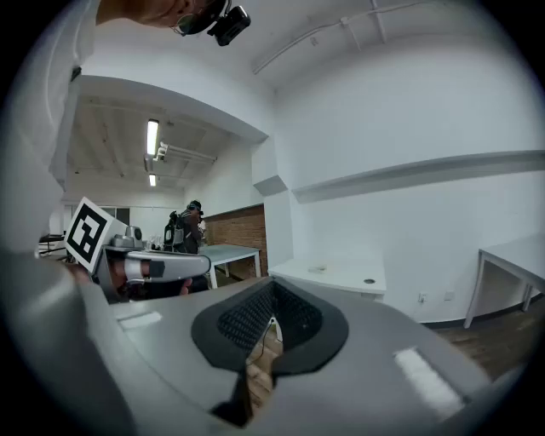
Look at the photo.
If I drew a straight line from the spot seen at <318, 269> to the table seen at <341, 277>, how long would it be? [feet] 0.5 feet
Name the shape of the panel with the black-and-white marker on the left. Square
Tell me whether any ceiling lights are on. Yes, they are lit.
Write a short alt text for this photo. A fisheye view past a gripper's dark jaws into a white-walled room with tables and a person in the background.
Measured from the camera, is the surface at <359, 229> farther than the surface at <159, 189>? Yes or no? No
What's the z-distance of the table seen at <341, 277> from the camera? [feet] 2.3 feet
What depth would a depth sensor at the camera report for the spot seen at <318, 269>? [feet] 2.7 feet
